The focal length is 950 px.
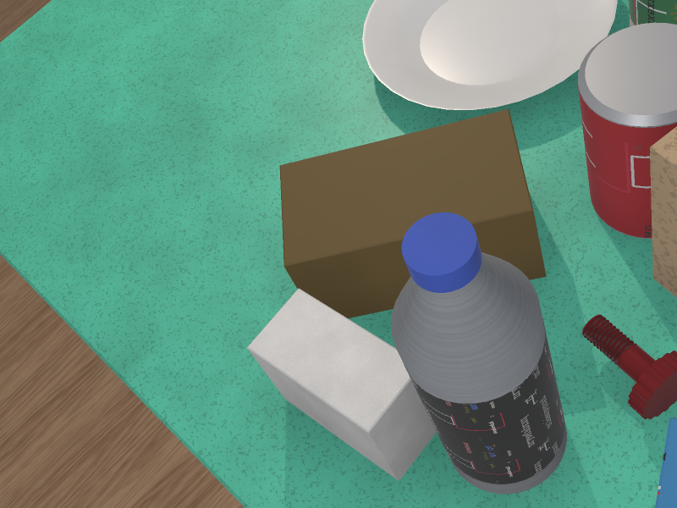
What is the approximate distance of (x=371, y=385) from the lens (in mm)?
485

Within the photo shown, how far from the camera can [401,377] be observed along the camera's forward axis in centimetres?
48.3

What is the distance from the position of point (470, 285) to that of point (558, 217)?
23.2 centimetres

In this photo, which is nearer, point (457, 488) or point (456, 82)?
point (457, 488)

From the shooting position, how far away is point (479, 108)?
2.070 ft

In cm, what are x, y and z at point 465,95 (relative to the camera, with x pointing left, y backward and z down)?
(-8.8, -65.6, -11.0)

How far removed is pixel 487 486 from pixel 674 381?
0.111 meters

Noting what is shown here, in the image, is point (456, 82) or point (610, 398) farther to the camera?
point (456, 82)

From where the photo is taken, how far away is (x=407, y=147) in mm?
566

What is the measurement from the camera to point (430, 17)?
721 millimetres

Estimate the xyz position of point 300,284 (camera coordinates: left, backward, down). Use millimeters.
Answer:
(22, -560, 18)

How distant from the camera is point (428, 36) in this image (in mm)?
709

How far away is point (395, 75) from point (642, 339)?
0.862ft

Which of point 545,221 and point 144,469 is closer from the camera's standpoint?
point 545,221

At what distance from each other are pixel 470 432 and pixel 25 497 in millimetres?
1429

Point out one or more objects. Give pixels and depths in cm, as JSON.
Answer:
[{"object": "bolt", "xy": [637, 367], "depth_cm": 49.6}, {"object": "bottle", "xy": [478, 357], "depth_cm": 39.3}, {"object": "box", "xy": [393, 190], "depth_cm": 55.1}]

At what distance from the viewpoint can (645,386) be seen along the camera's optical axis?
481 millimetres

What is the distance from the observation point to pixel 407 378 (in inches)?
18.98
